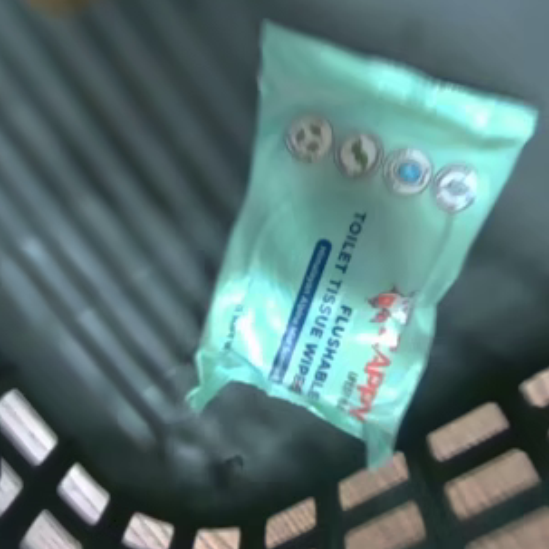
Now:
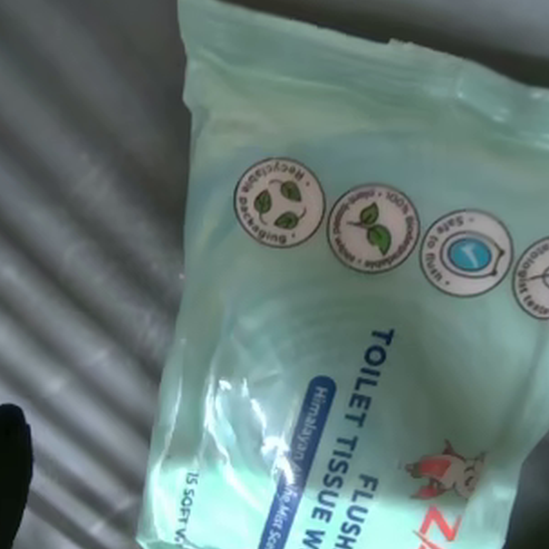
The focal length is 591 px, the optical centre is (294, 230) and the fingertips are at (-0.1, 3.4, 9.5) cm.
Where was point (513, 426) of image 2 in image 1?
[432, 277]
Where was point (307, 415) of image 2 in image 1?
[313, 264]
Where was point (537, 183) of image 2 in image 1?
[447, 137]
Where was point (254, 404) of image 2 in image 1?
[283, 256]
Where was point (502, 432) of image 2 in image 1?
[425, 280]
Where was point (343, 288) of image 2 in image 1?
[339, 187]
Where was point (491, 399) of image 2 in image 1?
[420, 259]
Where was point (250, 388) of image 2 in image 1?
[282, 246]
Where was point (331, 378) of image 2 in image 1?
[329, 241]
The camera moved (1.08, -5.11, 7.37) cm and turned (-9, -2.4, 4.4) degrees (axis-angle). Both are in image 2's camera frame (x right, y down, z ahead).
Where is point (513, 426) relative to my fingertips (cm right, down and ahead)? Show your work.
Same point in image 1: (432, 277)
Lens distortion: small
With the camera's turn undone = (432, 277) rotated by (9, 2.4, -4.4) degrees = (458, 172)
Parallax in y = 172 - 426 = -254 px
Pixels from centre = 172 - 230 = -58 px
Depth = (focal length * move down - pixels from centre * move ahead) / parallax = (591 * (-5.11) - (-58) * 7.37) / (-254) = (-3020.01 - (-427.46)) / (-254) = -2592.55 / (-254) = 10.2 cm
Right of the camera = (x - centre x) * depth / focal length = (513 - 294) * 10.2 / 591 = 3.8 cm
Down from the camera = (y - centre y) * depth / focal length = (426 - 230) * 10.2 / 591 = 3.4 cm
Offset = (right, down, depth) - fingertips = (3.8, 3.4, 10.2) - (-0.1, 3.4, 9.5) = (3.9, 0.0, 0.7) cm
Would the fingertips close on that exact spot? maybe
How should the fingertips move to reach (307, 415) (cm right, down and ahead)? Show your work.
Same point in image 1: (313, 264)
Lens distortion: small
With the camera's turn undone = (313, 264) rotated by (9, 2.4, -4.4) degrees = (337, 168)
Parallax in y = 168 - 415 = -247 px
Pixels from centre = 168 - 230 = -62 px
Depth = (focal length * move down - pixels from centre * move ahead) / parallax = (591 * (-5.11) - (-62) * 7.37) / (-247) = (-3020.01 - (-456.94)) / (-247) = -2563.07 / (-247) = 10.4 cm
Right of the camera = (x - centre x) * depth / focal length = (307 - 294) * 10.4 / 591 = 0.2 cm
Down from the camera = (y - centre y) * depth / focal length = (415 - 230) * 10.4 / 591 = 3.3 cm
Offset = (right, down, depth) - fingertips = (0.2, 3.3, 10.4) - (-0.1, 3.4, 9.5) = (0.3, -0.1, 0.9) cm
Would the fingertips close on that exact spot? maybe
